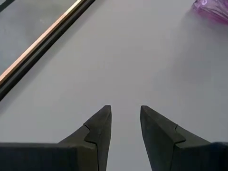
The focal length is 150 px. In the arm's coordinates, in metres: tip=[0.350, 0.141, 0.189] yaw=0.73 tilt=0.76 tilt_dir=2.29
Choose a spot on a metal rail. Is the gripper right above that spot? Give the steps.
Metal rail: pixel (23, 60)
Where the gripper would land: (118, 139)
Gap right in the image ≈ -0.202 m
Gap up in the image ≈ 0.158 m
Image right, in the arm's axes = (cos(yaw), sin(yaw)) = (cos(0.73), sin(0.73)) = (0.745, 0.667)
Image up, in the arm's axes = (-sin(yaw), cos(yaw)) = (-0.667, 0.745)
Move = gap right · image right + gap up · image up = -0.202 · (0.745, 0.667) + 0.158 · (-0.667, 0.745) = (-0.256, -0.017) m
Target = tip + move = (0.350, 0.141) + (-0.256, -0.017) = (0.094, 0.124) m
Distance to move = √((-0.256)² + (-0.017)²) = 0.257 m
Lined up (within 0.02 m)? 0.257 ≥ 0.02, so no
